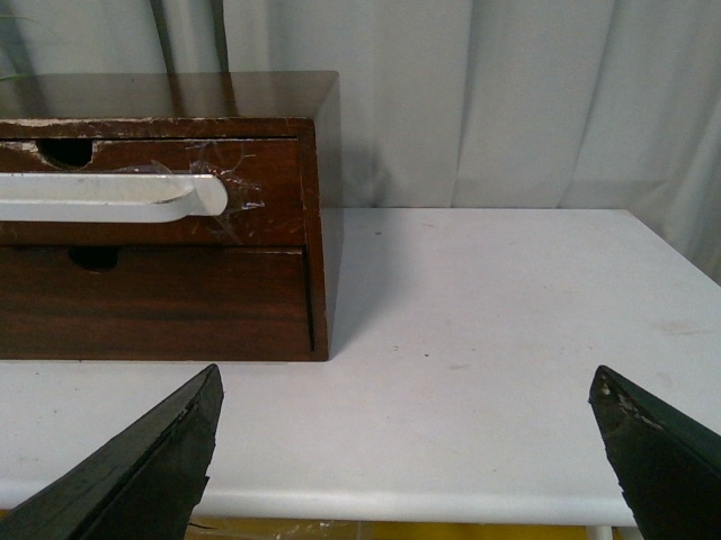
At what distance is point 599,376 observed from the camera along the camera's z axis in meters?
0.098

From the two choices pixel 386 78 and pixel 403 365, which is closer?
pixel 403 365

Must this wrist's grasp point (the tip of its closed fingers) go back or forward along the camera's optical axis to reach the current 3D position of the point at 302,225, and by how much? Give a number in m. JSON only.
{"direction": "forward", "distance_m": 0.227}

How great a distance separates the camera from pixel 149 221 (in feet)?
0.950

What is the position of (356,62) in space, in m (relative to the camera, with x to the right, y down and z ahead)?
(-0.006, -0.270, 0.566)

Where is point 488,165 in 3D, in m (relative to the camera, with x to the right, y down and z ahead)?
(0.181, -0.156, 0.637)

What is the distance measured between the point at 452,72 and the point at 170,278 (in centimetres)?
42.4

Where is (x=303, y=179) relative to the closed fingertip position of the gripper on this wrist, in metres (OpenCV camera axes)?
(-0.047, -0.089, 0.208)

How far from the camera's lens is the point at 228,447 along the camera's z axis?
1.068ft

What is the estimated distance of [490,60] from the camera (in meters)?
0.556

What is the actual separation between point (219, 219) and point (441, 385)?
0.730 feet

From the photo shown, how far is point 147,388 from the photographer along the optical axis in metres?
0.374

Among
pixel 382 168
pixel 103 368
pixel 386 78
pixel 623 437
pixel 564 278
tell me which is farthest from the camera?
pixel 382 168

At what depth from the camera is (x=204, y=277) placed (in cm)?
34.7

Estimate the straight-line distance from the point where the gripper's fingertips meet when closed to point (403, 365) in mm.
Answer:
306

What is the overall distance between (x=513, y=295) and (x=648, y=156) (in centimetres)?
32.8

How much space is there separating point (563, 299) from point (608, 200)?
10.72 inches

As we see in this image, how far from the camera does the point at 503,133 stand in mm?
606

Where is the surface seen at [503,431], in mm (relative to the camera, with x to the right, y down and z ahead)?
(107, 117, 336)

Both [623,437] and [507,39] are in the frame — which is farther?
[507,39]

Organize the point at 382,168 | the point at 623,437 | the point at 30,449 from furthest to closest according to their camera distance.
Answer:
the point at 382,168
the point at 30,449
the point at 623,437

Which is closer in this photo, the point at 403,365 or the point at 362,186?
the point at 403,365

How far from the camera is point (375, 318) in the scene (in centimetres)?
45.8

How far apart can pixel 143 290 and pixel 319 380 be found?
16.0 cm

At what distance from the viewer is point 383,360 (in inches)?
15.90

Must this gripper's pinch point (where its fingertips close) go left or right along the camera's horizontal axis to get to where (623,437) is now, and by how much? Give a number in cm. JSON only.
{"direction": "right", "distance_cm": 4.5}

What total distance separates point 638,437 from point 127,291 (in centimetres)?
36.3
